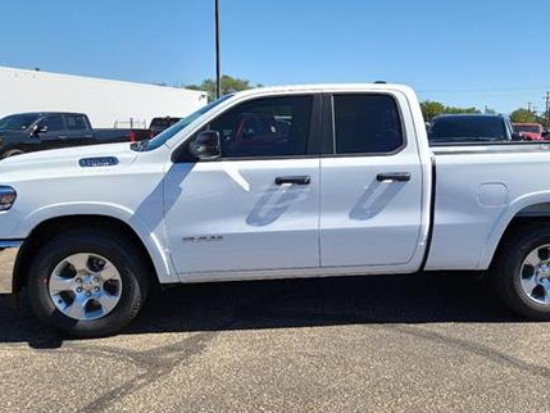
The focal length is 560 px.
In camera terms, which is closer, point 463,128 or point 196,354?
point 196,354

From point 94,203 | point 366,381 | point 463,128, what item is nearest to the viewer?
point 366,381

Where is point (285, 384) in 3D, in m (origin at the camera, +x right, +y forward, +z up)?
(0.07, 3.52, -1.11)

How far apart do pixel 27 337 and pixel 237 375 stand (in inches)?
69.8

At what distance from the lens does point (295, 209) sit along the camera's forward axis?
4.19m

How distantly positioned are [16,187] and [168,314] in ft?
5.11

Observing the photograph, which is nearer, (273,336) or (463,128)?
(273,336)

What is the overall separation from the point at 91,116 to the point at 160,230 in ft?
149

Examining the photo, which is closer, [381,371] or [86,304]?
[381,371]

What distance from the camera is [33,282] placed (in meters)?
4.23

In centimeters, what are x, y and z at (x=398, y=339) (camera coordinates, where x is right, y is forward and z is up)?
(92, 413, -99)

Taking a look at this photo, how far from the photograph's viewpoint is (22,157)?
462 centimetres

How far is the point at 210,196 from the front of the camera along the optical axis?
4.15 m

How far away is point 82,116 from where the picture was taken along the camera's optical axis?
17.1 metres

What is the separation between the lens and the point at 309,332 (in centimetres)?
433

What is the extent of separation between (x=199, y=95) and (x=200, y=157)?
211 feet

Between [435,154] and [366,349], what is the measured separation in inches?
65.7

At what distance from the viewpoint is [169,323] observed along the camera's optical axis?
4.62m

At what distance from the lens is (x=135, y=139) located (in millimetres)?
14338

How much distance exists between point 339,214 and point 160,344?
162 centimetres

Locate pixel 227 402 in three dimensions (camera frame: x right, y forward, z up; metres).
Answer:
(-0.27, 3.34, -1.14)

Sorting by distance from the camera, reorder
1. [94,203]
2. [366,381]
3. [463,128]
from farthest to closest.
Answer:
1. [463,128]
2. [94,203]
3. [366,381]

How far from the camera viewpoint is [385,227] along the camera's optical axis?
4.22 m
